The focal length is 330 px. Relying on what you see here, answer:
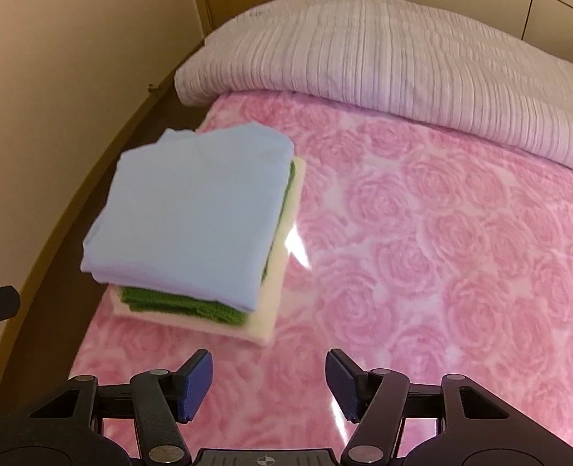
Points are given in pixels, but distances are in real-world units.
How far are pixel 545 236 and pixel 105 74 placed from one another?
5.694 feet

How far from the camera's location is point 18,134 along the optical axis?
0.91 m

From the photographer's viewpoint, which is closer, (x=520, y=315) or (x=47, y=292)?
(x=520, y=315)

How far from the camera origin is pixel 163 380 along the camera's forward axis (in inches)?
3.13

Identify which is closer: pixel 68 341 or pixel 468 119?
pixel 468 119

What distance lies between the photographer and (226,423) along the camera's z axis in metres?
0.33

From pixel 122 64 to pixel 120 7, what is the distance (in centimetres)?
31.8

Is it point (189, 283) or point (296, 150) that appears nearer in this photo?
point (189, 283)

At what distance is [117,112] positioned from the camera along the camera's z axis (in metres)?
1.46

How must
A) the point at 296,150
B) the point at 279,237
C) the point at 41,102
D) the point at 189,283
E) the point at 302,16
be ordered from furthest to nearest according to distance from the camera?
the point at 41,102 → the point at 302,16 → the point at 296,150 → the point at 279,237 → the point at 189,283

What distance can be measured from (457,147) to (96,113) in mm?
1474

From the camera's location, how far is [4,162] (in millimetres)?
872

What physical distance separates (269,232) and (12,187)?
1150 millimetres

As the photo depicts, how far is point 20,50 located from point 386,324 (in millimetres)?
1411

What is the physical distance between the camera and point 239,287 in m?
0.34

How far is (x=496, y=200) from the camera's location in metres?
0.52

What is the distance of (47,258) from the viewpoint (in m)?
1.15

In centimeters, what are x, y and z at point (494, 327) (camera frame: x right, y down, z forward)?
(29.5, 12.2, 39.0)

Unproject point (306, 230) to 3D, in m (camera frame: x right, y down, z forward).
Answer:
(0.029, -0.004, 0.479)

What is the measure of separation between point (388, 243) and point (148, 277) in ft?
1.07

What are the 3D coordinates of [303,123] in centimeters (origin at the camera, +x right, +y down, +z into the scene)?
(3.6, -21.5, 63.4)

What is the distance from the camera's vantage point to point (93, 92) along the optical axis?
1.26m

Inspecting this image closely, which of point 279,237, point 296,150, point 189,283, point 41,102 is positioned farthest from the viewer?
point 41,102
